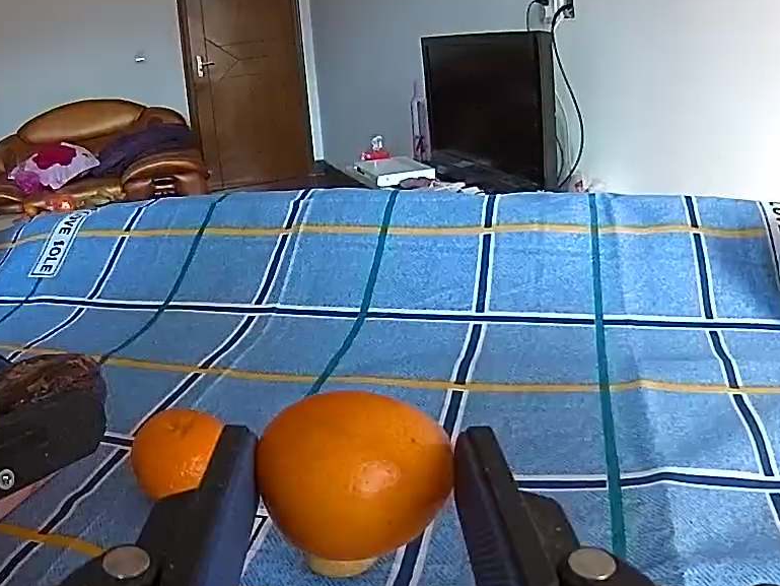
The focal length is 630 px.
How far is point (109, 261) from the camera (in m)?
0.512
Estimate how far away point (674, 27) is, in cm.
121.5
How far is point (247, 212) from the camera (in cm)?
51.1
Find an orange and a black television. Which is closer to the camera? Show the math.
Orange: pixel (353, 469), depth ≈ 10.7 cm
Black television: pixel (488, 84), depth ≈ 178.3 cm
Comparison: 10.7 < 178.3
Answer: orange
